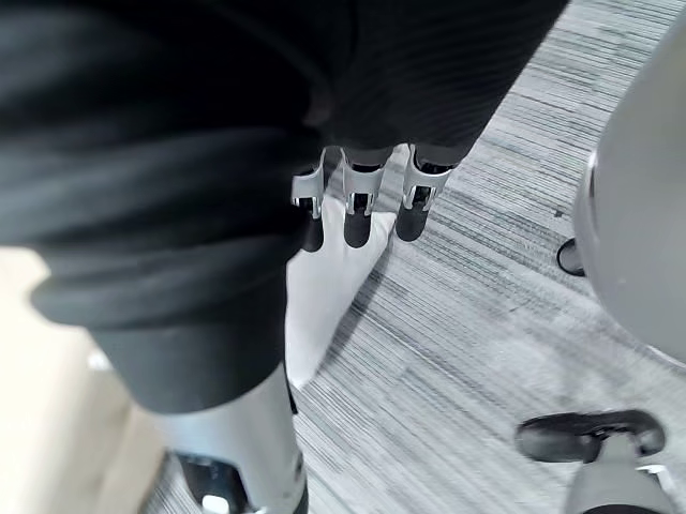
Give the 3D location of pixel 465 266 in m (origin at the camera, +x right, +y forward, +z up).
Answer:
(0.241, 0.593, 0.009)

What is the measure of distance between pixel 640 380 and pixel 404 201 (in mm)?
566

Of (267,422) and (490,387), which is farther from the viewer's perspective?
(490,387)

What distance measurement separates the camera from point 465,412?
585 millimetres

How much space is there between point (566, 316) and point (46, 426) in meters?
0.895

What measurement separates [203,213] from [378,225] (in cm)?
62.0

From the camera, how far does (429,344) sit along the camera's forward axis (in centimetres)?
61.7

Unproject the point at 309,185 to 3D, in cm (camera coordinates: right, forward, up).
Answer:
(-1.1, 13.9, 3.7)

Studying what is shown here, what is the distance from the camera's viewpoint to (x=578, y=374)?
0.514 meters

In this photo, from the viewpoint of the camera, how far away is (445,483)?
1.960ft

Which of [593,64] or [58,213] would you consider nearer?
[58,213]

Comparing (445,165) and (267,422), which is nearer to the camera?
(267,422)

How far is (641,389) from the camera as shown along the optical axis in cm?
47.7

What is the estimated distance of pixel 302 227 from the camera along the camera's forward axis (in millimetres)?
67

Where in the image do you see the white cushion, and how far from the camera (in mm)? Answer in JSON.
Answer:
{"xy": [327, 289], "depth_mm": 626}

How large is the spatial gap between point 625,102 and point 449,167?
121 mm

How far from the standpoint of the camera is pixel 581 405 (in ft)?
1.674

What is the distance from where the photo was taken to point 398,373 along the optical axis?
642mm
